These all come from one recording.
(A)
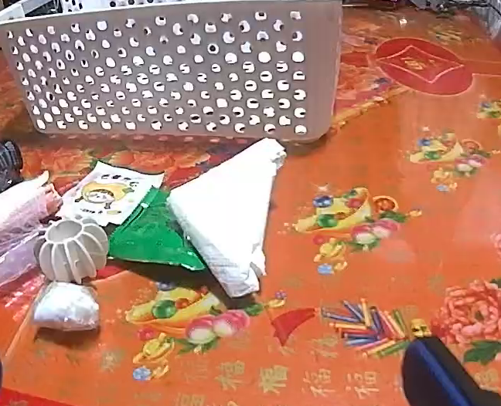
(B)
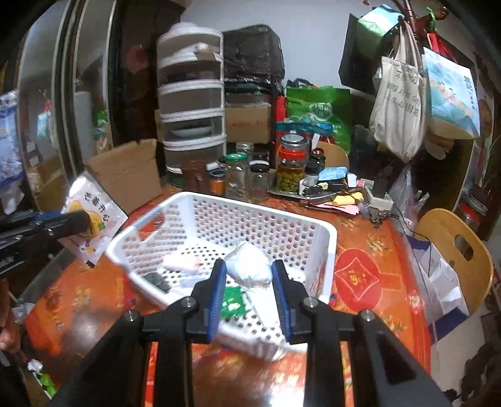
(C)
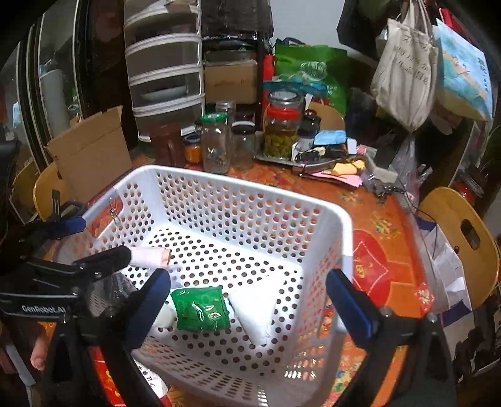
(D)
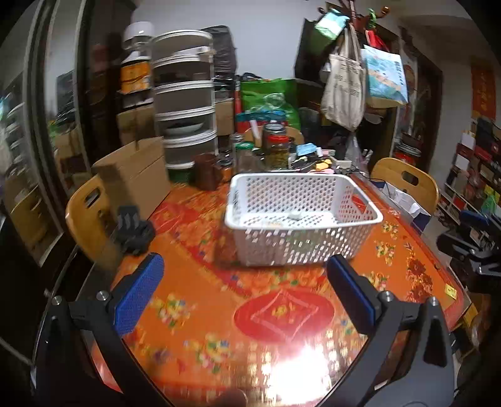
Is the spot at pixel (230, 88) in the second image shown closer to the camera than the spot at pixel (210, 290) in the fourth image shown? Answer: nope
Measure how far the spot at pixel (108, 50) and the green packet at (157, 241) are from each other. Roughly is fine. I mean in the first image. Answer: 6 inches
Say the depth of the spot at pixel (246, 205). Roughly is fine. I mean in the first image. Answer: 10 inches
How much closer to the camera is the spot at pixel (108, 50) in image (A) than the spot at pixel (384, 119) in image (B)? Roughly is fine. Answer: 8 inches
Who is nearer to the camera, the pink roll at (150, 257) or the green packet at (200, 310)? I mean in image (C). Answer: the green packet
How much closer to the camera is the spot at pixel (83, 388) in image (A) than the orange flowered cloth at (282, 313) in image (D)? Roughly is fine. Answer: 3 inches
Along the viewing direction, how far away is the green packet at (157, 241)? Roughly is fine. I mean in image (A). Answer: 11 inches
